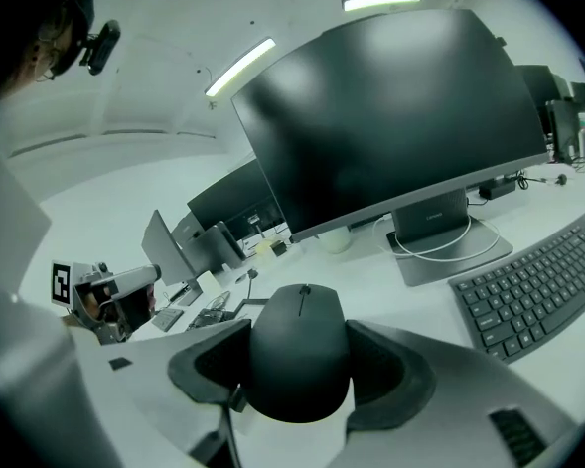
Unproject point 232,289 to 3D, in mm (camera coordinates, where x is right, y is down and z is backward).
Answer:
(-236, 216, -549)

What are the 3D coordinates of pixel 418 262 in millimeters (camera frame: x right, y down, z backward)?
(223, 49, -213)

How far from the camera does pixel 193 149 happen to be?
8.121ft

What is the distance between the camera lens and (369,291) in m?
0.23

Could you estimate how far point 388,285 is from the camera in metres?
0.22

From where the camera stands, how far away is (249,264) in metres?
0.70

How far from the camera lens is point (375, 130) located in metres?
0.17

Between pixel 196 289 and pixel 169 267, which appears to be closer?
pixel 169 267

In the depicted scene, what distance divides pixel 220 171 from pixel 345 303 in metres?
3.41

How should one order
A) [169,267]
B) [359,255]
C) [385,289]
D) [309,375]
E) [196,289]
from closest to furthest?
1. [309,375]
2. [385,289]
3. [359,255]
4. [169,267]
5. [196,289]

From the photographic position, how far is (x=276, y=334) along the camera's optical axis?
0.09 metres

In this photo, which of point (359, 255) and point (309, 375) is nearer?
point (309, 375)

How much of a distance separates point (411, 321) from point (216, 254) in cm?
83.0

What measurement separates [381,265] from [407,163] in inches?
7.78

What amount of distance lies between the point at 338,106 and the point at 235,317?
438mm

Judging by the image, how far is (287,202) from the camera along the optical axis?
0.849ft

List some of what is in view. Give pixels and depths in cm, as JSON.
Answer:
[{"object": "black mouse", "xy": [298, 347], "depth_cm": 7.8}]

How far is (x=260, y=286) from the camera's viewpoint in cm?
45.6
